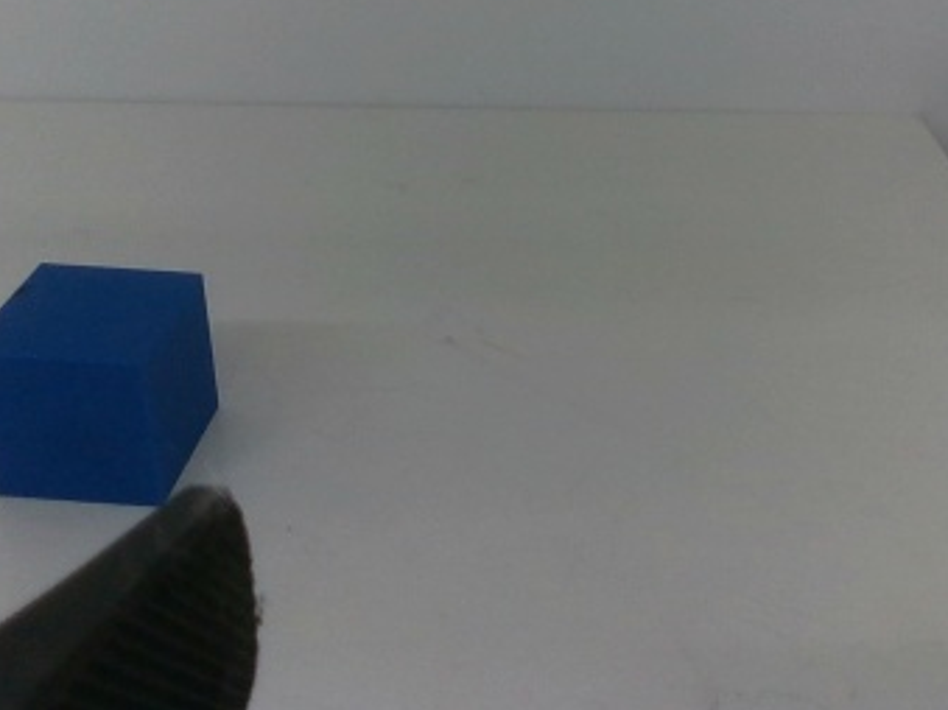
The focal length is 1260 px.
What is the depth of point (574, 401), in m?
0.421
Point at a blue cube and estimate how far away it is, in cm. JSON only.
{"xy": [88, 381], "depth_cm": 35.1}
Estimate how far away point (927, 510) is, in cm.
37.6
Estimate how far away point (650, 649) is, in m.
0.324
